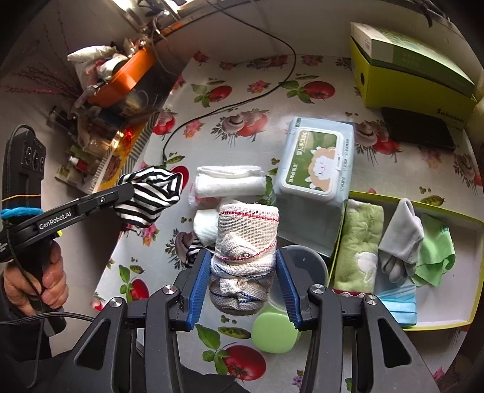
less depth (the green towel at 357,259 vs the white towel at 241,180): The green towel.
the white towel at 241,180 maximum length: 10.2 centimeters.
